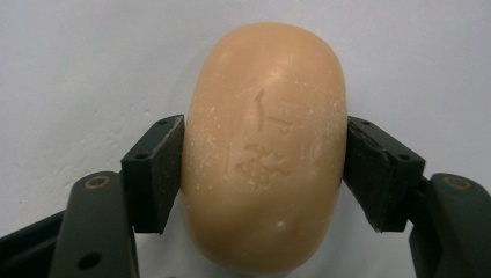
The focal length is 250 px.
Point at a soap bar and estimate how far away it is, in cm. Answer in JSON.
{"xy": [264, 137], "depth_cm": 7.6}
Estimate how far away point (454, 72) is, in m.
0.112
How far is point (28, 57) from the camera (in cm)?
11.2
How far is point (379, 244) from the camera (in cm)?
10.6
